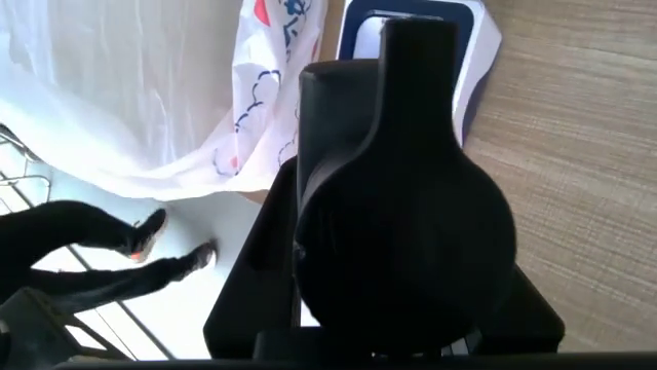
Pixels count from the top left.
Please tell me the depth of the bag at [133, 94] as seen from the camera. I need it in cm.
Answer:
About 32.8 cm.
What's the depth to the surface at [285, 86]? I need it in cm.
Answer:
About 27.8 cm.
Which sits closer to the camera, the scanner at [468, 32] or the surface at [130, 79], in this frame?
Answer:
The scanner at [468, 32].
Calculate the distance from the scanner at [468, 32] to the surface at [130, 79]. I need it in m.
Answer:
About 0.301 m.
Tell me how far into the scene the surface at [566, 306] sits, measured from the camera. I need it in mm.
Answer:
About 213 mm.
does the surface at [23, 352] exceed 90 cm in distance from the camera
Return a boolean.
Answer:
False
